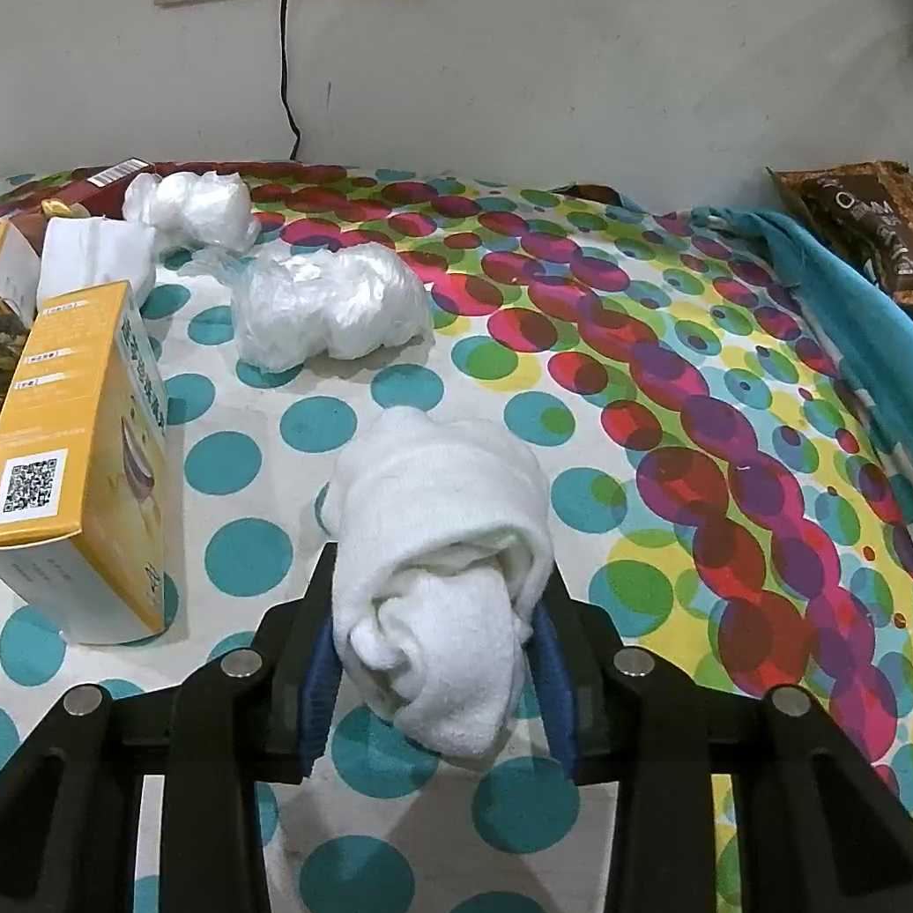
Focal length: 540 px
### How wide is the rolled white sock seen at 439,571, for grasping purposes?
(a) 37 mm
(b) 6 mm
(c) 11 mm
(d) 20 mm
a

### Distance of the rolled white sock seen at 439,571 relative to the yellow box seen at 86,459?
(a) 39 mm
(b) 74 mm
b

### In this picture, how far from the camera is the rolled white sock seen at 439,571?
(a) 228 mm
(b) 87 mm
(c) 141 mm
b

